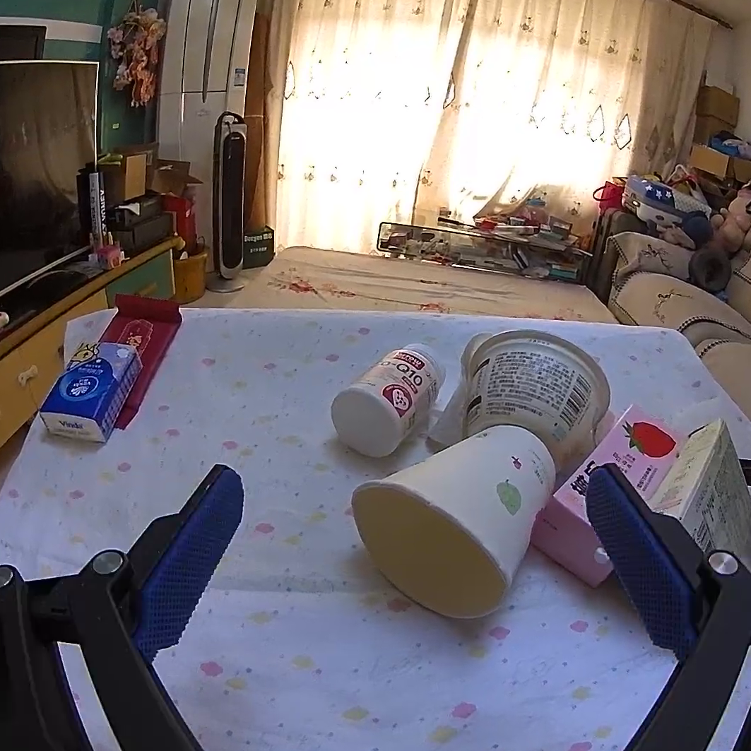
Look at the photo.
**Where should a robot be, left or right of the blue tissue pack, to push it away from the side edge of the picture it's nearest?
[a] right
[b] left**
b

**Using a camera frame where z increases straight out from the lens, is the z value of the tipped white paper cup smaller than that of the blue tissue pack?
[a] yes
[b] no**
a

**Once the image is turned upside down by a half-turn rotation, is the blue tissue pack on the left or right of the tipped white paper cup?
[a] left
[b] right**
b

